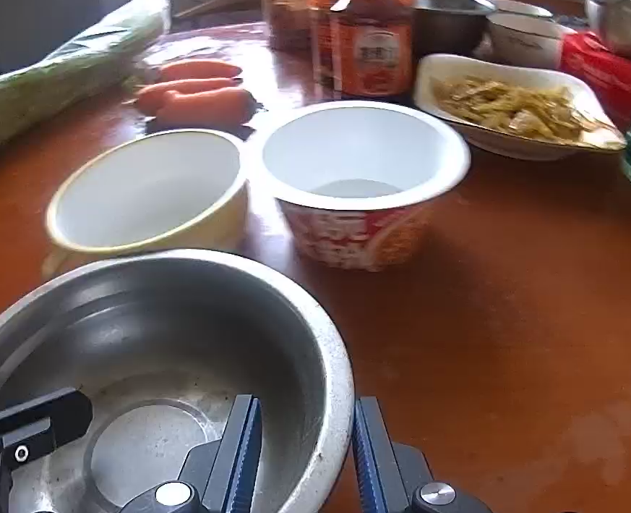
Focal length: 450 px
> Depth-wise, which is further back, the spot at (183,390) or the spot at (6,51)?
The spot at (6,51).
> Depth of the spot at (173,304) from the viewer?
17 cm.
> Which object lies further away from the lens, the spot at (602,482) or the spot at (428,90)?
The spot at (428,90).
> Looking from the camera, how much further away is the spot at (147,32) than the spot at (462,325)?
30 cm.
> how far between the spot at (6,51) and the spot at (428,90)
101 cm.
